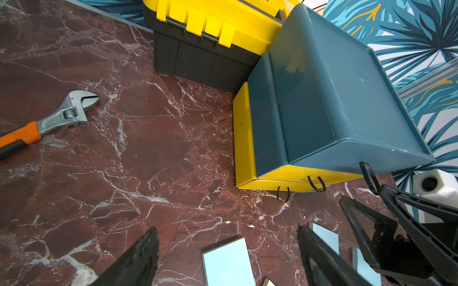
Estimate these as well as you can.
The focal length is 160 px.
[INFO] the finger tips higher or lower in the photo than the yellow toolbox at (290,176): lower
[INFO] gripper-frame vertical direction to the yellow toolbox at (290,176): down
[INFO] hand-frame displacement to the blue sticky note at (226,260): 0.3 centimetres left, then 19.2 centimetres down, then 9.0 centimetres forward
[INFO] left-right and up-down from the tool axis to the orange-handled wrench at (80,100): 24.1 centimetres left, then 2.8 centimetres up
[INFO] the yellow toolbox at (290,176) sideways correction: 9.5 centimetres right
